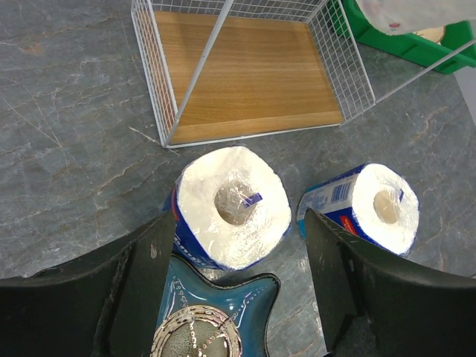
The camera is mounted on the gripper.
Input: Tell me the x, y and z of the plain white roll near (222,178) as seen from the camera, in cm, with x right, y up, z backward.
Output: [-1.8, 0.1, -25.7]
